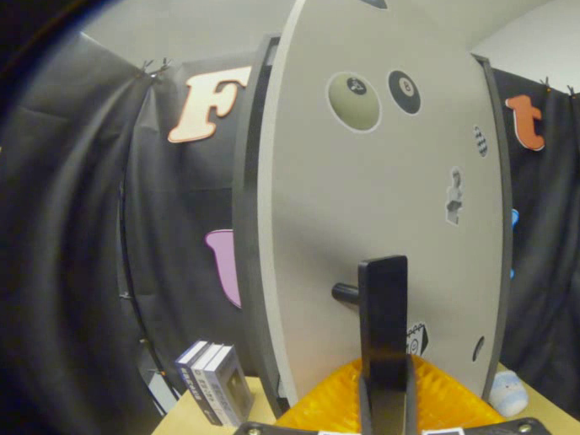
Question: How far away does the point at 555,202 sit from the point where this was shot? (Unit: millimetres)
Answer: 789 millimetres.

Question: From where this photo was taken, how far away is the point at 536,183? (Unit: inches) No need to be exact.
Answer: Maybe 32 inches.

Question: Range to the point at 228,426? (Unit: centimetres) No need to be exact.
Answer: Roughly 52 centimetres.

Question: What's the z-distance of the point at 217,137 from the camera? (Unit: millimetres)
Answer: Approximately 827 millimetres.

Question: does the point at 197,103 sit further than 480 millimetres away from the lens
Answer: Yes.

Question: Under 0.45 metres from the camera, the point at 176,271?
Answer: No.

